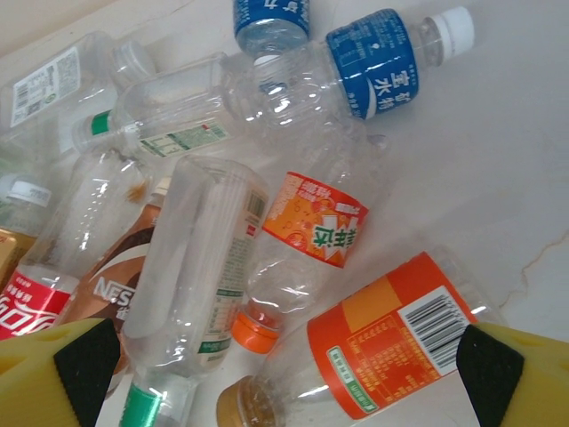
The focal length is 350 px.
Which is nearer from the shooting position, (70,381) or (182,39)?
(70,381)

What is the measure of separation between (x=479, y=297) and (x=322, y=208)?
0.292ft

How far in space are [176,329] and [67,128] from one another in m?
0.251

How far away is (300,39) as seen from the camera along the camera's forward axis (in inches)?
11.31

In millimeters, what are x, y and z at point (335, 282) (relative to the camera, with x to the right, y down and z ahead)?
(36, 47, 237)

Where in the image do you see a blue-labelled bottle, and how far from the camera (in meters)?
(373, 62), 0.216 meters

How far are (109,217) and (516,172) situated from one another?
32.2 cm

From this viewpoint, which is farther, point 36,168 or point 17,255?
point 36,168

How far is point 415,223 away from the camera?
0.232 metres

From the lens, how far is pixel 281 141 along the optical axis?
10.15 inches

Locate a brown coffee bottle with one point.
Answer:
[116, 285]

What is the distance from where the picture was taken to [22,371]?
6.4 cm

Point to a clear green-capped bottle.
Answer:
[196,277]

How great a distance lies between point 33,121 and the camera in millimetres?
328

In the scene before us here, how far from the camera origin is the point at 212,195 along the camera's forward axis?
0.222m

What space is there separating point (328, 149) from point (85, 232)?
0.222 m

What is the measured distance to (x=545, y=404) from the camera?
65 millimetres

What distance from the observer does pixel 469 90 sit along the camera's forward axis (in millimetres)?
249

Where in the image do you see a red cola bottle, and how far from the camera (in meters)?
(27, 303), 0.245 meters

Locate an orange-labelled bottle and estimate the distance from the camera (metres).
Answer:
(391,348), 0.160 metres

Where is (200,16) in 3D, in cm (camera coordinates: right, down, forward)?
(-8.9, -21.2, 37.4)

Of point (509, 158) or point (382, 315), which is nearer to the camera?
point (382, 315)

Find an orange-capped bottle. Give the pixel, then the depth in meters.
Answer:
(311, 227), 0.200 meters
